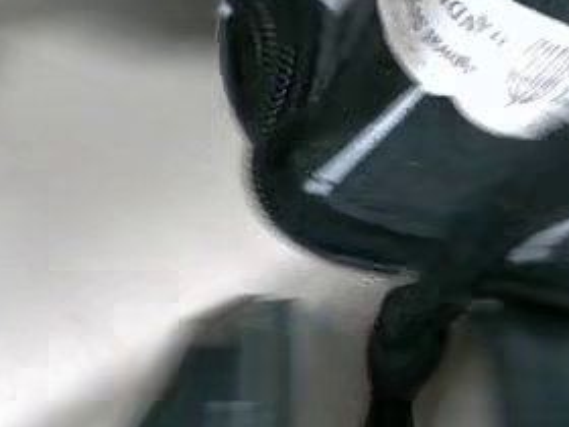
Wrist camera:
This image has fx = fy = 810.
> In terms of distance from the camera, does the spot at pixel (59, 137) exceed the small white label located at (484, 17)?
yes
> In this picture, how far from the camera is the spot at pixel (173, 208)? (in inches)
The spot at pixel (173, 208) sits about 5.2 in away.
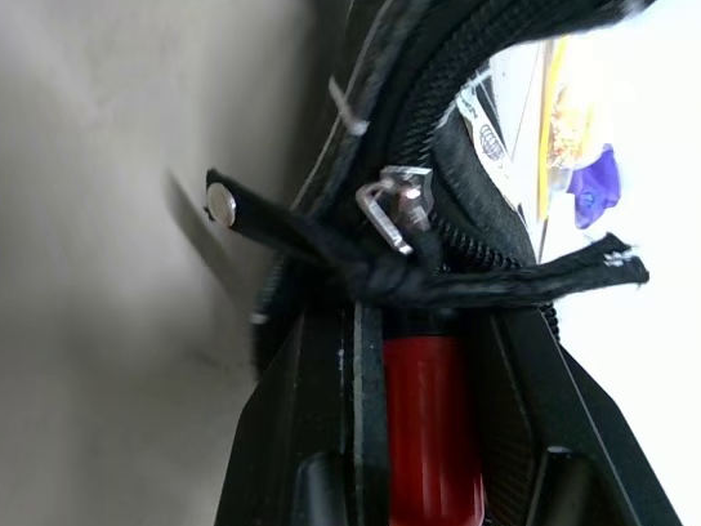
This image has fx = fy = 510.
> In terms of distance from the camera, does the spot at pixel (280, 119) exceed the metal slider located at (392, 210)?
yes
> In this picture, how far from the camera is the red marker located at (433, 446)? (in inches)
The red marker located at (433, 446) sits about 2.9 in away.
